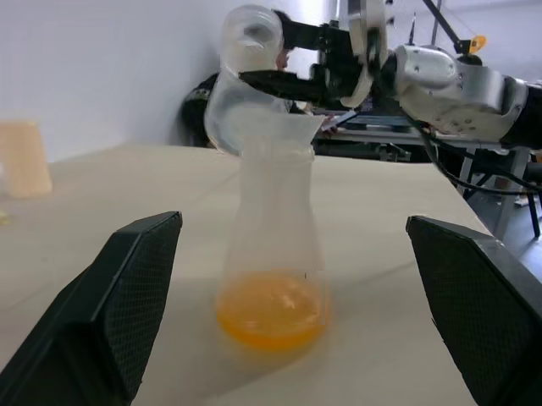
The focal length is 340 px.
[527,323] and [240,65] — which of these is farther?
[240,65]

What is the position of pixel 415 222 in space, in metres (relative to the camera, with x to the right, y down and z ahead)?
(0.042, 0.006, 0.096)

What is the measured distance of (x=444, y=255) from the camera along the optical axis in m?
0.079

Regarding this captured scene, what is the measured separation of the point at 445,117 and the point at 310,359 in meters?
0.246

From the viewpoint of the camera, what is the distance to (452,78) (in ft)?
0.943

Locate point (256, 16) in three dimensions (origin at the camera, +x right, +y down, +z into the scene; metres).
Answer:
(-0.011, -0.147, 0.258)

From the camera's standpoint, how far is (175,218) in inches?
3.77

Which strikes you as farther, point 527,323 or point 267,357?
point 267,357

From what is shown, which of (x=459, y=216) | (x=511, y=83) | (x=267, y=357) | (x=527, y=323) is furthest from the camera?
(x=459, y=216)

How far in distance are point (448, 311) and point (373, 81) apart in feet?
0.776

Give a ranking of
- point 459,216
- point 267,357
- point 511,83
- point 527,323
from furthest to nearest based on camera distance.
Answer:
point 459,216 → point 511,83 → point 267,357 → point 527,323

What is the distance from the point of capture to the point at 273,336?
0.223 meters

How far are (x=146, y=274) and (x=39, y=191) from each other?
1.871 feet

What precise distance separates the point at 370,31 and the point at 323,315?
0.215m

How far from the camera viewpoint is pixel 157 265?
0.080 meters

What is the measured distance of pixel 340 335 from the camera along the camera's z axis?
0.238m

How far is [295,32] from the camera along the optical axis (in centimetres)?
27.2

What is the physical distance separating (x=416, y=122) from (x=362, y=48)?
115mm

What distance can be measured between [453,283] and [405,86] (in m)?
0.252

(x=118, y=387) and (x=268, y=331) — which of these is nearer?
(x=118, y=387)

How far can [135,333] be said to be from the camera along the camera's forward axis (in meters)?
0.068

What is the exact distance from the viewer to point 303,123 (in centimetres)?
20.2

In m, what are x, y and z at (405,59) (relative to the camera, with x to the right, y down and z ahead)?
(0.113, -0.121, 0.276)
